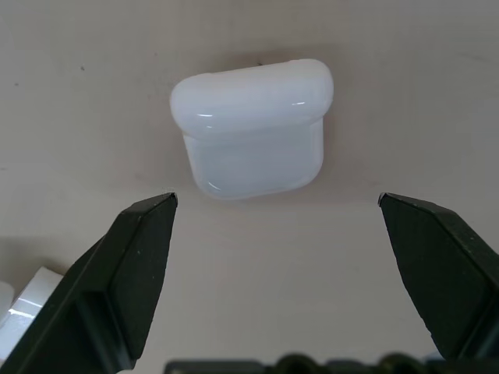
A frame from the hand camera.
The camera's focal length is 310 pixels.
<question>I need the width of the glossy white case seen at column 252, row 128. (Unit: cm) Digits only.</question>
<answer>4.7</answer>
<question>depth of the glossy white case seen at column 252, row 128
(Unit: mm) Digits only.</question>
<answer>94</answer>
